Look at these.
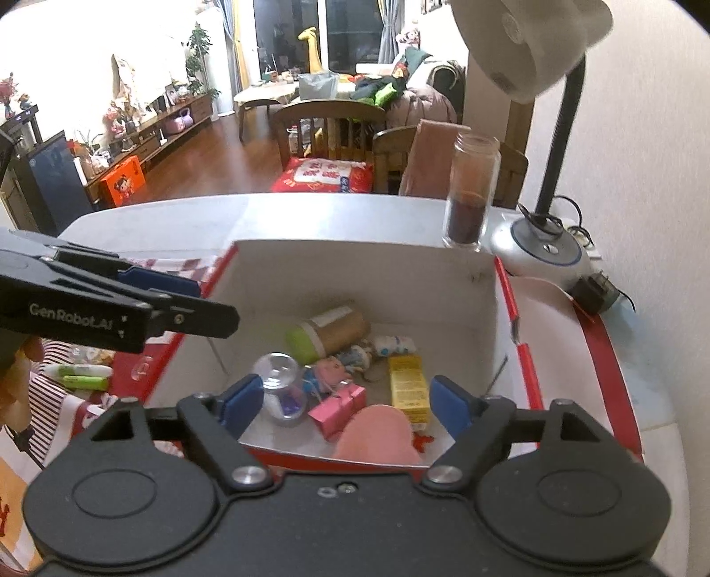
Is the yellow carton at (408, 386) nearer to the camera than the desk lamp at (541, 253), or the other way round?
the yellow carton
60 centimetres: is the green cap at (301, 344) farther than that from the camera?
no
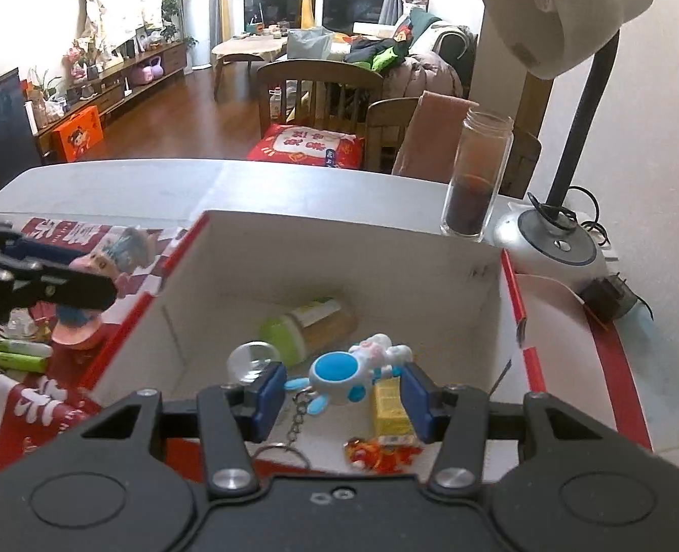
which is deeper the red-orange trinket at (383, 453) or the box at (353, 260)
That would be the box.
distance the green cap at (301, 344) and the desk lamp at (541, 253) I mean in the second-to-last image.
I get 36.7 centimetres.
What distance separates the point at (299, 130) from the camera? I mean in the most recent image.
Approximately 118.4 centimetres.
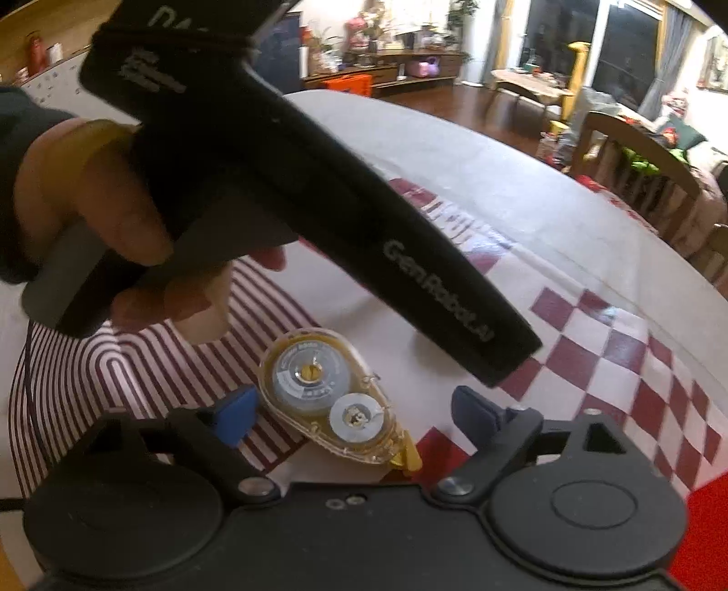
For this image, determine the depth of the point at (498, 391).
17.6 centimetres, roughly.
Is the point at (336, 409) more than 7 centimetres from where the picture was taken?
yes
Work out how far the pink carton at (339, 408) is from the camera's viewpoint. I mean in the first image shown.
Roughly 27.2 centimetres.
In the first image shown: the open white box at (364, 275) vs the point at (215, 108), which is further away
It's the point at (215, 108).
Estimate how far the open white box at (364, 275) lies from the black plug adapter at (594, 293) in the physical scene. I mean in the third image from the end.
Straight line: 31.4 centimetres.
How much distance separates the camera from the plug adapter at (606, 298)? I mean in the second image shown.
I'd say 36.8 centimetres.
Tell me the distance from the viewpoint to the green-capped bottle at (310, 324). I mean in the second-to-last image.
Roughly 31.7 centimetres from the viewpoint.
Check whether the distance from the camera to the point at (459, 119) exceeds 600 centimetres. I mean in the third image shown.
no
